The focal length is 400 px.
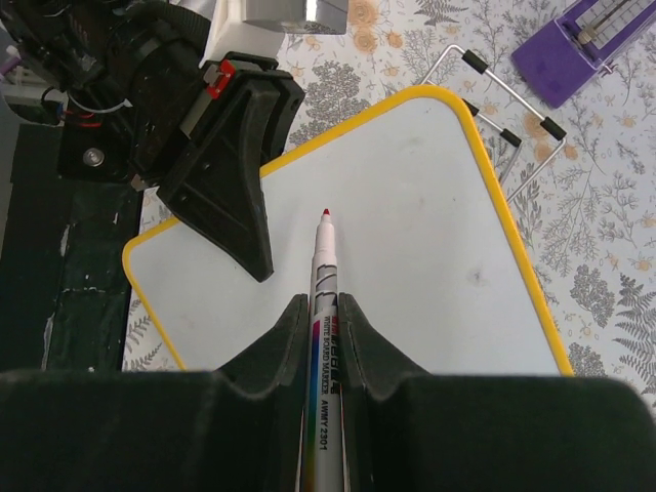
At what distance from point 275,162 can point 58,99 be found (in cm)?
33.1

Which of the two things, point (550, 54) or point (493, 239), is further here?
point (550, 54)

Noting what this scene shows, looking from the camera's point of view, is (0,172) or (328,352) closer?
(328,352)

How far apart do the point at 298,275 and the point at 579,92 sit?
50.0cm

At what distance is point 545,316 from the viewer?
0.679ft

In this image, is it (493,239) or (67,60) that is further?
(67,60)

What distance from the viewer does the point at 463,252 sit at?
21.2 centimetres

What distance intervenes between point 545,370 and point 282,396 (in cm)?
19.7

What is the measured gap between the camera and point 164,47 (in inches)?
8.78

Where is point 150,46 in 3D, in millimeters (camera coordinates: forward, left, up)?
(221, 99, 113)

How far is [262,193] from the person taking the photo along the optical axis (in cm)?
24.6

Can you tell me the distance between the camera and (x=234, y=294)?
0.280 m

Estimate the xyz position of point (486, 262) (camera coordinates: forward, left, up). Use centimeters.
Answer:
(21.0, -8.3, -0.6)

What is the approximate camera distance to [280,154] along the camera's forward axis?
0.849ft

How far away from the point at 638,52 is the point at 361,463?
726 mm

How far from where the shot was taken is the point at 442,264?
21.8 cm

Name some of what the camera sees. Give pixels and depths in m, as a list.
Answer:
- red-tipped marker [325, 251]: 0.160 m
- whiteboard [420, 227]: 0.217 m

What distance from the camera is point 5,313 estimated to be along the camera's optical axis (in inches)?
14.77
